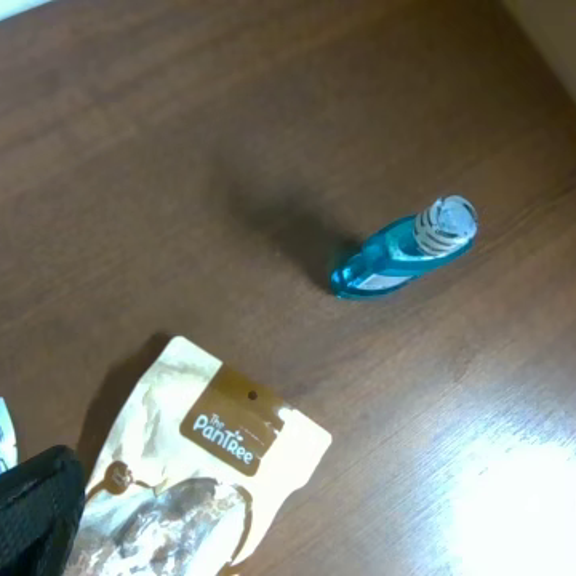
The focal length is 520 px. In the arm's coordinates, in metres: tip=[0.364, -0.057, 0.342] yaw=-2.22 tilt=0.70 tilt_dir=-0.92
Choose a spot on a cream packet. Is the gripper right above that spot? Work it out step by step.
Cream packet: pixel (212, 450)
Going straight down, the gripper lands at: (239, 427)
Gap right in the picture ≈ -0.020 m
Gap up in the picture ≈ -0.017 m
Picture right, in the arm's axes = (cos(yaw), sin(yaw)) = (cos(-2.22), sin(-2.22)) = (-0.605, -0.797)
Picture up, in the arm's axes = (-sin(yaw), cos(yaw)) = (0.797, -0.605)
Move = gap right × picture right + gap up × picture up = -0.020 × (-0.605, -0.797) + (-0.017) × (0.797, -0.605) = (-0.001, 0.026) m
Goal = tip + move = (0.364, -0.057) + (-0.001, 0.026) = (0.363, -0.031) m
Distance to move = √((-0.001)² + 0.026²) = 0.026 m
Lined up (within 0.02 m)? 0.026 ≥ 0.02, so no
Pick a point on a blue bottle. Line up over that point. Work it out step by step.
Blue bottle: pixel (424, 239)
Going straight down, the gripper lands at: (239, 427)
Gap right in the picture ≈ 0.104 m
Gap up in the picture ≈ 0.119 m
Picture right, in the arm's axes = (cos(yaw), sin(yaw)) = (cos(-2.22), sin(-2.22)) = (-0.605, -0.797)
Picture up, in the arm's axes = (-sin(yaw), cos(yaw)) = (0.797, -0.605)
Move = gap right × picture right + gap up × picture up = 0.104 × (-0.605, -0.797) + 0.119 × (0.797, -0.605) = (0.032, -0.155) m
Goal = tip + move = (0.364, -0.057) + (0.032, -0.155) = (0.396, -0.212) m
Distance to move = √(0.032² + (-0.155)²) = 0.158 m
Lined up before the move (within 0.02 m)? 0.158 ≥ 0.02, so no
